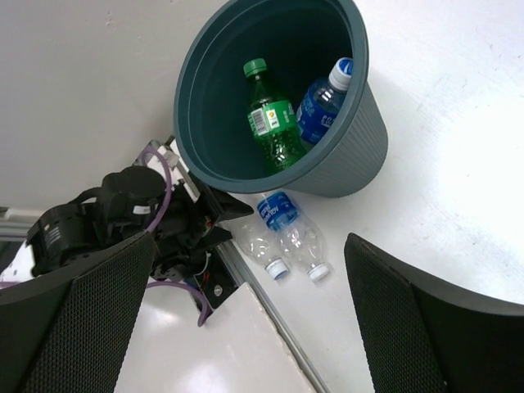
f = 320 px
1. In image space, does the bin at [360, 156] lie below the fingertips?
no
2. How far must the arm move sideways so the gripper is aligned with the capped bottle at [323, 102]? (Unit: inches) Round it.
right by 3 inches
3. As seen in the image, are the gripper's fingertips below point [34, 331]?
no
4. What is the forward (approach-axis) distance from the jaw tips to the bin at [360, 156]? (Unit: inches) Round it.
8 inches
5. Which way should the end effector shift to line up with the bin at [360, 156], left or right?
right
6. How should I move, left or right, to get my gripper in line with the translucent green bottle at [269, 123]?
right
